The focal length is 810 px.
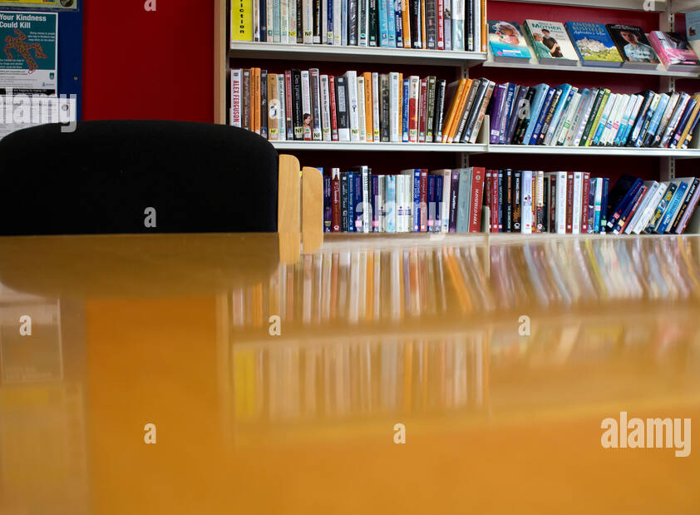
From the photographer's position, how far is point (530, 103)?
341 cm

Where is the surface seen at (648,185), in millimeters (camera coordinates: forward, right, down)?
(3572, 1352, -324)

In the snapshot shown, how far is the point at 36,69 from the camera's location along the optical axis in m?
3.34

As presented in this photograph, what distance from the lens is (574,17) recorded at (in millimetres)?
3763

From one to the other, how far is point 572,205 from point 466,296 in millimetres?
3410

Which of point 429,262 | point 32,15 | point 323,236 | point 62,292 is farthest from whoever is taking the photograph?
point 32,15

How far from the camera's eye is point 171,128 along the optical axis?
1.54 metres

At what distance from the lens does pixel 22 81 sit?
3338mm

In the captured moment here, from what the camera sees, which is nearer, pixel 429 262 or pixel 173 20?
pixel 429 262

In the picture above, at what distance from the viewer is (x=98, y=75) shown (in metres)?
3.41

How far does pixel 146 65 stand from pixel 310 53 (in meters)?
0.71

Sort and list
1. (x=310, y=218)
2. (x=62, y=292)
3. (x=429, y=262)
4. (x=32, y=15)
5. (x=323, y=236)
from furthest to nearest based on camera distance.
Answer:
(x=32, y=15)
(x=310, y=218)
(x=323, y=236)
(x=429, y=262)
(x=62, y=292)

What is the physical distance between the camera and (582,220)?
3.55m

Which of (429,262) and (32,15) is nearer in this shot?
(429,262)

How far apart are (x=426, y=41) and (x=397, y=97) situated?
0.85 feet

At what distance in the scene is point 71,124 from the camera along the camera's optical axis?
1.52 m

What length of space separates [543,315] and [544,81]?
144 inches

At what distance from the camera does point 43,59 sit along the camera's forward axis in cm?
334

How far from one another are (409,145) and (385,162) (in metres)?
0.38

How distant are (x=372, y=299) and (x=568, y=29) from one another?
367 cm

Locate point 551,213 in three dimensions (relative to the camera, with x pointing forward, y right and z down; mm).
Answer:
(3505, 889, -195)

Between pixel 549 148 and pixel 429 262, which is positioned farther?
pixel 549 148

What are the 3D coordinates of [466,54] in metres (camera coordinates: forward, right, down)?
(3.25, 0.47, -0.82)
